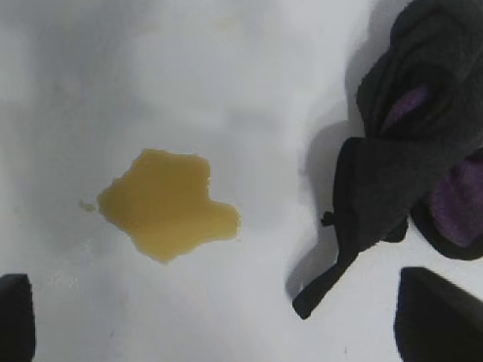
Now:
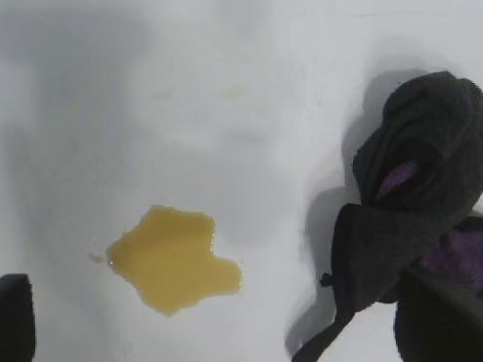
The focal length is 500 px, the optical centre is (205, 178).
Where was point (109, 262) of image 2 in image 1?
[101, 210]
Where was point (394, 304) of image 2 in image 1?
[400, 244]
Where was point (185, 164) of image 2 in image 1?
[176, 103]
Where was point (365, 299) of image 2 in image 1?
[369, 238]
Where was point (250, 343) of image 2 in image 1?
[250, 288]
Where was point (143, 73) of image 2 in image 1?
[127, 4]
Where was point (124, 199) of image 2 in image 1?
[113, 143]
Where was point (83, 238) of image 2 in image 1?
[72, 186]
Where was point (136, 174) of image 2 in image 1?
[124, 116]
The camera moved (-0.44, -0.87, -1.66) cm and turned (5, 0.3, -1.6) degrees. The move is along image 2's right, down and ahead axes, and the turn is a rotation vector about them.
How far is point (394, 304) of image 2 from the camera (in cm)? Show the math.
Match in image 1: (400, 244)
Lens distortion: small
Without the rotation = (400, 244) rotated by (-5, -0.3, 1.6) degrees = (398, 294)
Disparity in y = 294 − 304 = -10 px
Pixels from centre = 294 − 178 = 116 px
Depth = (focal length × move down − pixels from centre × move ahead) / disparity = (500 × (-0.87) − 116 × (-1.66)) / (-10) = (-435 − (-192.56)) / (-10) = -242.44 / (-10) = 24.2 cm
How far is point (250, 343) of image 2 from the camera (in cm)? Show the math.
Match in image 1: (250, 288)
Lens distortion: small
Without the rotation = (250, 288) rotated by (-5, -0.3, 1.6) degrees = (245, 336)
Disparity in y = 336 − 343 = -7 px, too small to triangulate
Estimated depth ≈ 27.4 cm
